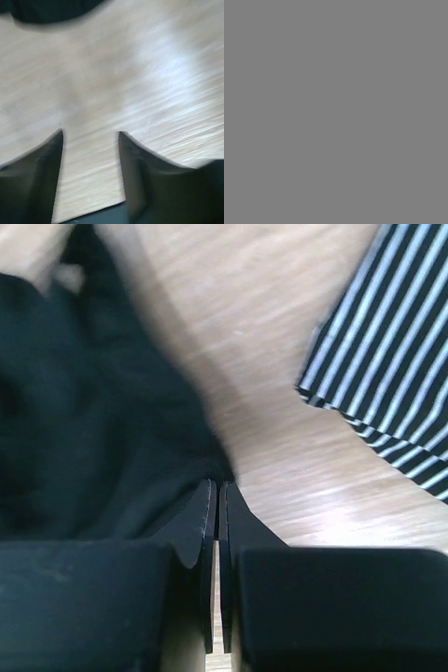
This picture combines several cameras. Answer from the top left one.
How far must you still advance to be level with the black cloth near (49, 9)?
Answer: Still 0.167 m.
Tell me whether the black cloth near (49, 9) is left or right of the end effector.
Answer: My answer: left.
